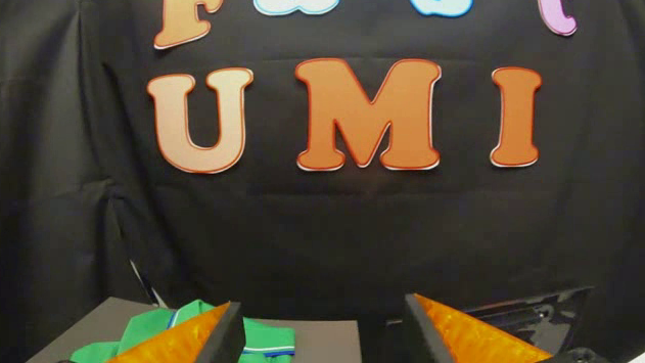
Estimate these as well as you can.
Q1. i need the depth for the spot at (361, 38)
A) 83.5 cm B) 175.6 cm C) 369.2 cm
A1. A)

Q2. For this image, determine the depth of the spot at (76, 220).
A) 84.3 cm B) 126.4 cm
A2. A)

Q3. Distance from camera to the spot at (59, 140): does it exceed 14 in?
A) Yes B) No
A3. A)

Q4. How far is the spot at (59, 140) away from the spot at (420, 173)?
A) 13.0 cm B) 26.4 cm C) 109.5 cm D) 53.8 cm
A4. C)

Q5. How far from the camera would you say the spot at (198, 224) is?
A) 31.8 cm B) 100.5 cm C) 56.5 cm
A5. B)

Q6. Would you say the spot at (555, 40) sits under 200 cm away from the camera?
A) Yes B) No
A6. A)

